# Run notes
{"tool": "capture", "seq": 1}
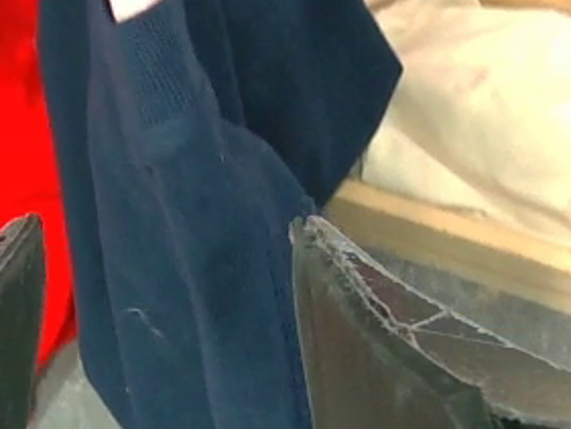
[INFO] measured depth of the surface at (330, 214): 569 millimeters
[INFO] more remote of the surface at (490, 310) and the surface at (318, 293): the surface at (490, 310)
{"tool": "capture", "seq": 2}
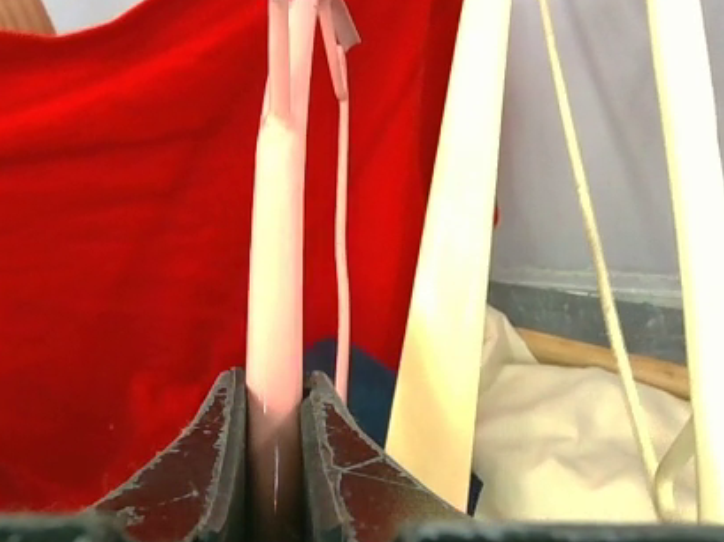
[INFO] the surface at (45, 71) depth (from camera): 302 millimeters
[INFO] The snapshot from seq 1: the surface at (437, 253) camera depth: 554 millimeters
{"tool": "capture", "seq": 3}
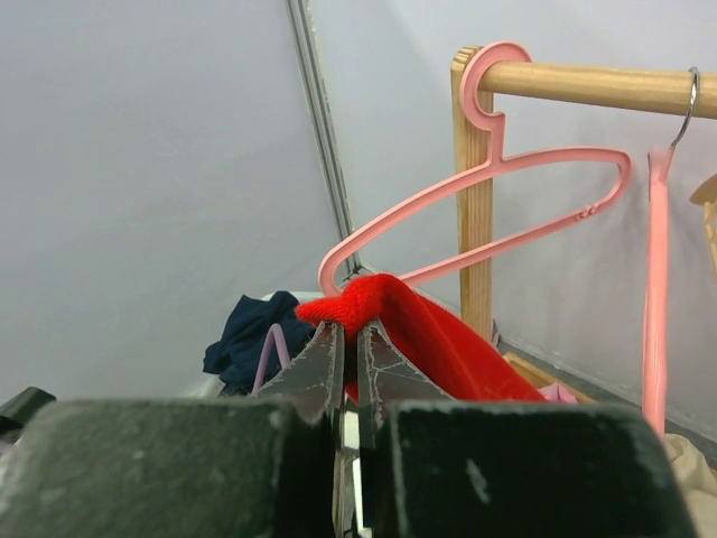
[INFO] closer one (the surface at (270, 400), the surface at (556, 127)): the surface at (270, 400)
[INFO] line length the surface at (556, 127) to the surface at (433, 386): 610 millimeters
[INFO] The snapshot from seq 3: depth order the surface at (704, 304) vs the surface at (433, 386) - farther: the surface at (704, 304)
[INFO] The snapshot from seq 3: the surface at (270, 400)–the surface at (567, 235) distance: 711 millimeters
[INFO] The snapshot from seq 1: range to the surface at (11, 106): 505 millimeters
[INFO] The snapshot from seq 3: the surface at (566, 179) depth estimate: 621 millimeters
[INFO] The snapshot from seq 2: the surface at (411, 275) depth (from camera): 518 millimeters
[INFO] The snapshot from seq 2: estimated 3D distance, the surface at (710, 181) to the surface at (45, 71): 267 millimeters
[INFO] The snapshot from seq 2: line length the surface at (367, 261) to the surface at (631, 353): 316 millimeters
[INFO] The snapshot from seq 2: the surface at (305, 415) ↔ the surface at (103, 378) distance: 350 millimeters
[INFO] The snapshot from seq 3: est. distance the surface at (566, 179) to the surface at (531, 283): 206 millimeters
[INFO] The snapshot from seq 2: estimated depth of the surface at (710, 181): 180 millimeters
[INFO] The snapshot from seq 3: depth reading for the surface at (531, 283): 762 millimeters
